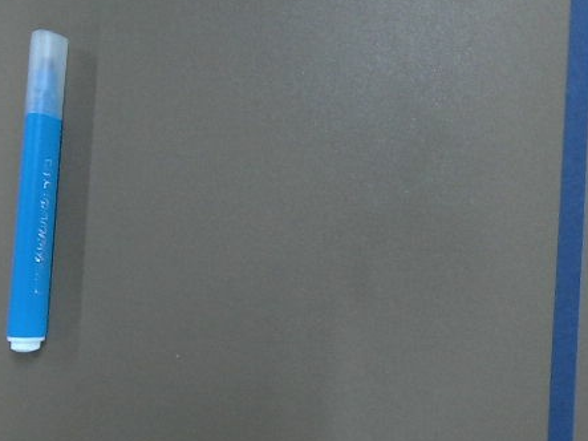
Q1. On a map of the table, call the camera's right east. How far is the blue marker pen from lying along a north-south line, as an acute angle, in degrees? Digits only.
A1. 2

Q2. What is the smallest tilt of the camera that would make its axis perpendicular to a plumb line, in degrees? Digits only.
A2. 84

